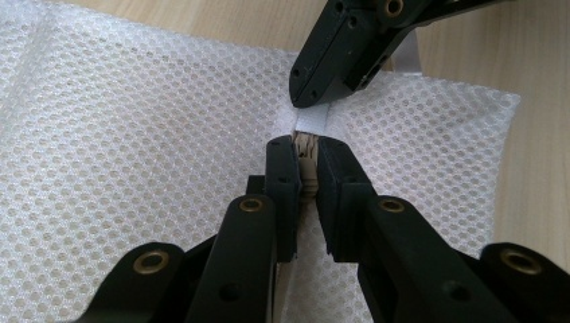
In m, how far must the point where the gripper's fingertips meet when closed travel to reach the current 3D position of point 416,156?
0.045

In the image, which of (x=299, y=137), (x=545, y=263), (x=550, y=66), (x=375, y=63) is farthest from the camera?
(x=550, y=66)

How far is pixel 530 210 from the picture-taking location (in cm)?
12.1

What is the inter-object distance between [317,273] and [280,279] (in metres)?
0.014

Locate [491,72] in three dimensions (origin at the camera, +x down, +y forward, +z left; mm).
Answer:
(-43, 138, -99)

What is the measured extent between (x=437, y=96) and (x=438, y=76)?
0.018 metres

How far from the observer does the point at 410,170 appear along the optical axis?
4.62 inches

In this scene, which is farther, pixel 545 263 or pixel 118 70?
pixel 118 70

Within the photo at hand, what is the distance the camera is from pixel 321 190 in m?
0.089

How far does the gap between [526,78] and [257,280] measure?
0.161m

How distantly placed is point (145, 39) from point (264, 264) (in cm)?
11.8

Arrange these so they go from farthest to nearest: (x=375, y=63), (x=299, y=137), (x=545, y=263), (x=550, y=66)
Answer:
(x=550, y=66) > (x=299, y=137) > (x=375, y=63) > (x=545, y=263)

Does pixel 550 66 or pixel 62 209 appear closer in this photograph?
pixel 62 209

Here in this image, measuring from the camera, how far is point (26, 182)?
0.108 m

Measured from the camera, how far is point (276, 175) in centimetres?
7.6

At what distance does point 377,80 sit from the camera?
12.6 centimetres

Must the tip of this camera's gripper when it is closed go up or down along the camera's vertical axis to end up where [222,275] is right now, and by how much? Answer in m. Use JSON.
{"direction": "down", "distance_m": 0.018}

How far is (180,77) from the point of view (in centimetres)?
12.4

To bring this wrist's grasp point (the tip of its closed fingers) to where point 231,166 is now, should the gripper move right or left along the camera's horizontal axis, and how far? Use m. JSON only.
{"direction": "left", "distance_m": 0.031}

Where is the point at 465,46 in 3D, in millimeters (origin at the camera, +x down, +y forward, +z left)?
(-56, 141, -88)

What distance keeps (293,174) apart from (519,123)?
0.121 metres

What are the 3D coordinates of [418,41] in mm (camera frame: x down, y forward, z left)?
(-58, 140, -65)

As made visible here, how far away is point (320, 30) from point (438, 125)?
0.068 metres

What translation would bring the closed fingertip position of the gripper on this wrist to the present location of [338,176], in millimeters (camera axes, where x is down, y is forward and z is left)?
(2, -37, -4)

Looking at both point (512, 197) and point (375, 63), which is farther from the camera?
point (512, 197)

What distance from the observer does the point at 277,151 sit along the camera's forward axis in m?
0.089

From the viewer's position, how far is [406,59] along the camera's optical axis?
134 mm
